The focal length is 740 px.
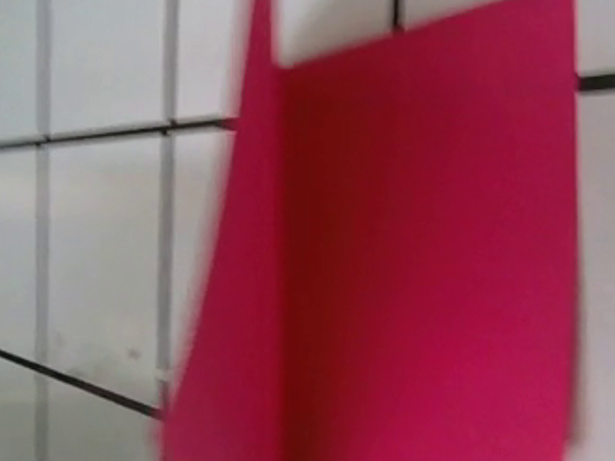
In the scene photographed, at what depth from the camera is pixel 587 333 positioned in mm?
144

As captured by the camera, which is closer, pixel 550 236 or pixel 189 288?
pixel 550 236

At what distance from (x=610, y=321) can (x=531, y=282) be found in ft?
0.062

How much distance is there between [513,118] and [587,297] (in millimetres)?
42

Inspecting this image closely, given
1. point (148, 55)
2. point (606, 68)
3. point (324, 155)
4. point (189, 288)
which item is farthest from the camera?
point (148, 55)

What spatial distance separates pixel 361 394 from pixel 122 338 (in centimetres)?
12.6

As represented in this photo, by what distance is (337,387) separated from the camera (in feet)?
0.631

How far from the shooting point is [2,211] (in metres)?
0.366

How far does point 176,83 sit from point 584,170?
15.2 cm

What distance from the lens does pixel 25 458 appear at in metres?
0.347

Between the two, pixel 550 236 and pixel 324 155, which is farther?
pixel 324 155

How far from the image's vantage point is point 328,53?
0.203 meters

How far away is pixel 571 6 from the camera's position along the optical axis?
151 millimetres

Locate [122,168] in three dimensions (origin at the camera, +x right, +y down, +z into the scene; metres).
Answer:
(-0.068, -0.022, 0.282)

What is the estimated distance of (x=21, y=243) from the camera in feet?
1.152

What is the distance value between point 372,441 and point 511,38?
10.1cm

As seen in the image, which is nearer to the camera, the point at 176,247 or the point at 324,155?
the point at 324,155

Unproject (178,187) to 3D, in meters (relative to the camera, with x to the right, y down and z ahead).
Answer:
(-0.043, -0.014, 0.254)

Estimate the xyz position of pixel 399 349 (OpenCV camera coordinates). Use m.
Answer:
(0.023, 0.030, 0.179)

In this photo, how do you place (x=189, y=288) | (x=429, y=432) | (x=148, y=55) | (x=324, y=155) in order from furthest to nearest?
1. (x=148, y=55)
2. (x=189, y=288)
3. (x=324, y=155)
4. (x=429, y=432)

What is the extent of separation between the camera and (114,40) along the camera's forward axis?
288 millimetres

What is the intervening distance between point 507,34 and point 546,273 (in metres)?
0.052

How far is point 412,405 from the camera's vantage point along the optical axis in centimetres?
17.5
